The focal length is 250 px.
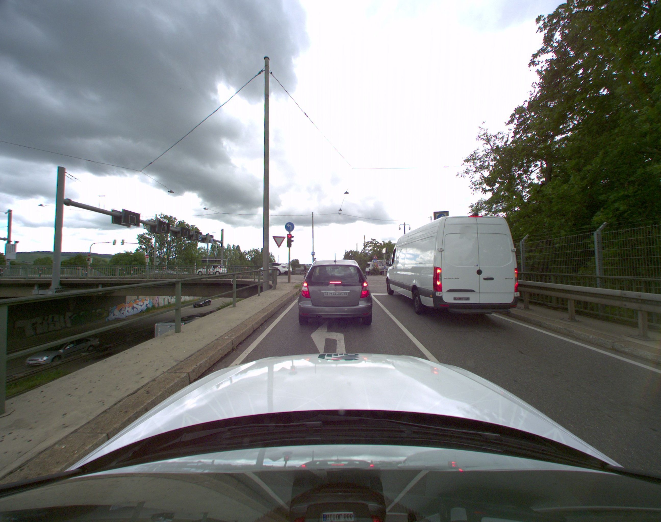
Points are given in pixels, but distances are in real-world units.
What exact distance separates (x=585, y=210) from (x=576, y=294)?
7612 mm

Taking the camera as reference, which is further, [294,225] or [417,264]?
[294,225]

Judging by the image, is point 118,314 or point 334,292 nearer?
point 334,292

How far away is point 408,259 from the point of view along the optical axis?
8.08 m

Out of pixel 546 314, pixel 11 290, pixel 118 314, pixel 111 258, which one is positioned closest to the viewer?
pixel 546 314

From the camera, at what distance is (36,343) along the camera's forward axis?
84.3 ft

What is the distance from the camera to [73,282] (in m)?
17.3

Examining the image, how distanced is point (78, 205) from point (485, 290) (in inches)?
1035

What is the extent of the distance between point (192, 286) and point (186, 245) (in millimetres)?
68512

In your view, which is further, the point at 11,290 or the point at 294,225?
the point at 11,290

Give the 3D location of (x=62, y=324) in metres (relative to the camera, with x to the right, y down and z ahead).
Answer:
(-33.73, 7.97, 30.64)

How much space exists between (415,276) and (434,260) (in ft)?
4.61

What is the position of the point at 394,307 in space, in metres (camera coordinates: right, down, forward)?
(1.94, 1.54, 8.11)

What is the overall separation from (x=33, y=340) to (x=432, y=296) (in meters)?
42.2

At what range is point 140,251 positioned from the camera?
203 feet

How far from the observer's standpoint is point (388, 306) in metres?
8.36

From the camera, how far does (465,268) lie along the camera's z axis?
545cm

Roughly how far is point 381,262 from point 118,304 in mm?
44416

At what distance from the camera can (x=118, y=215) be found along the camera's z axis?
856 inches

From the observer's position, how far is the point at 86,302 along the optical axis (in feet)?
110

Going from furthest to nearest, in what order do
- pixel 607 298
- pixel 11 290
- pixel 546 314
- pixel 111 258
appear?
pixel 111 258 > pixel 11 290 > pixel 546 314 > pixel 607 298

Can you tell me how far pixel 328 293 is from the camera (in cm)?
569

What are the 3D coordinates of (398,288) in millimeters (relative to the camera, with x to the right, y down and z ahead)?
(2432, 1098, 9483)
